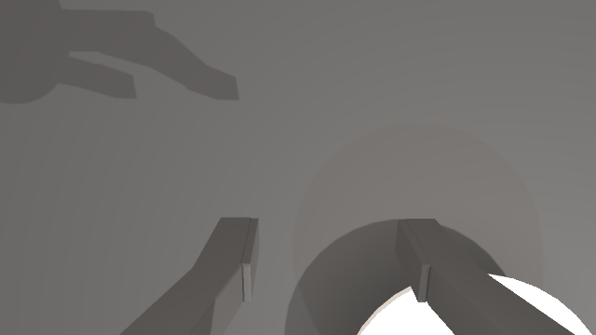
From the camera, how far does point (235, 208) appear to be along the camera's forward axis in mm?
227

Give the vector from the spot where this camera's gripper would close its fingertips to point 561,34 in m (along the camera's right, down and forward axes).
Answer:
(0.134, -0.091, 0.106)

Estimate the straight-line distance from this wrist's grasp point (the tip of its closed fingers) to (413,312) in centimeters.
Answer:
13.0

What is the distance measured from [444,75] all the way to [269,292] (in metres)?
0.153

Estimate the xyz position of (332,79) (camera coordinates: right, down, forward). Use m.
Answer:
(0.019, -0.048, 0.224)

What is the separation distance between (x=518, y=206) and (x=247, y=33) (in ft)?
0.577

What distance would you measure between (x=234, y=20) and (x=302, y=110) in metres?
0.061

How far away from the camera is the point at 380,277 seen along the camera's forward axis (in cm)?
22.7

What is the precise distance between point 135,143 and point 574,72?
0.242 m

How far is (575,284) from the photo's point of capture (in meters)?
0.227

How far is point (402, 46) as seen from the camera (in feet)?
0.734

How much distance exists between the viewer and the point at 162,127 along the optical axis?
226mm

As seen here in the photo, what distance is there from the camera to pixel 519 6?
22.3 centimetres

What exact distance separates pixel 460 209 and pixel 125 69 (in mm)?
199

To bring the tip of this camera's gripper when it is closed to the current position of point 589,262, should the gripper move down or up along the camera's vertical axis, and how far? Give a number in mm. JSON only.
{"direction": "down", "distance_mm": 33}

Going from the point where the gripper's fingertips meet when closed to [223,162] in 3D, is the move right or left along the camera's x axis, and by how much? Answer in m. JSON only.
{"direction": "left", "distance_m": 0.049}

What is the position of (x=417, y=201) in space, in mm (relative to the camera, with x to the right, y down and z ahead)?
(66, 19, 226)

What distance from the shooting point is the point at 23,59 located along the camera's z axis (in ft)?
0.738

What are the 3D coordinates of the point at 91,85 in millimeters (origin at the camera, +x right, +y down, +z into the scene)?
(-113, -45, 225)

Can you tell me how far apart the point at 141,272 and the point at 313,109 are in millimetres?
131

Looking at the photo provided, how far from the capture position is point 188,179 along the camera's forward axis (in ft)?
0.743

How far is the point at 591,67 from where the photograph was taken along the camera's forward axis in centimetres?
22.3
